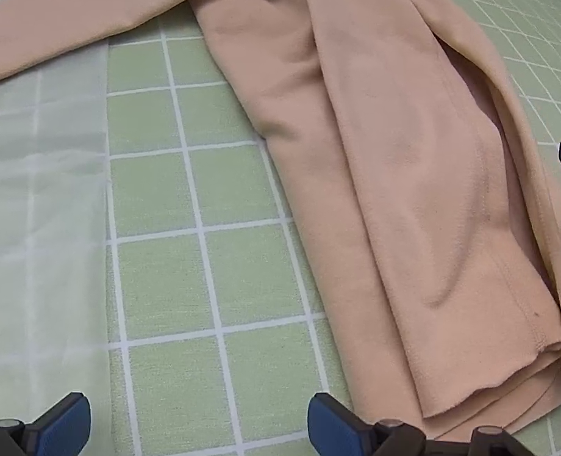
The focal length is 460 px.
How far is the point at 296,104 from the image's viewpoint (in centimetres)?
23.0

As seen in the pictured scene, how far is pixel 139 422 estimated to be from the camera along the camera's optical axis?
15.4cm

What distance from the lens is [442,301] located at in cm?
19.2

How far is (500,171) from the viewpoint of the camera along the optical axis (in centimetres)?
22.4

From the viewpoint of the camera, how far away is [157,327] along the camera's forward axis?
0.174 meters

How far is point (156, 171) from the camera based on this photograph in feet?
0.697

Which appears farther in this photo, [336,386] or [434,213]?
[434,213]

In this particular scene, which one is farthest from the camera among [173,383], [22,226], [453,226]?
[453,226]

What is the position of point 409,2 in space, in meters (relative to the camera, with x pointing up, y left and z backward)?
(0.168, -0.101, -0.301)

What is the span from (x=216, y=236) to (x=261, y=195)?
0.103 feet

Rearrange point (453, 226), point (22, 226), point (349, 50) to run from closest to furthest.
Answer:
1. point (22, 226)
2. point (453, 226)
3. point (349, 50)

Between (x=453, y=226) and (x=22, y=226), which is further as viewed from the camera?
(x=453, y=226)

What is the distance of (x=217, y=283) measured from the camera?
0.189 m

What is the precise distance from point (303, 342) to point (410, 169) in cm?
10.5

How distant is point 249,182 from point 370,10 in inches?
6.90

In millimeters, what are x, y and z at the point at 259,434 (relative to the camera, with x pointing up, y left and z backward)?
(-78, 6, -161)

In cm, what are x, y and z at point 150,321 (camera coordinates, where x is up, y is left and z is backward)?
(-3.7, 5.2, -17.5)

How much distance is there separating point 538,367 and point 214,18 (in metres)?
0.269

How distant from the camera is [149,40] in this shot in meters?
0.264

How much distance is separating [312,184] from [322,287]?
48 mm

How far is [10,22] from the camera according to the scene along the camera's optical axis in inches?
10.27

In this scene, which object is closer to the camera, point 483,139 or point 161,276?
point 161,276
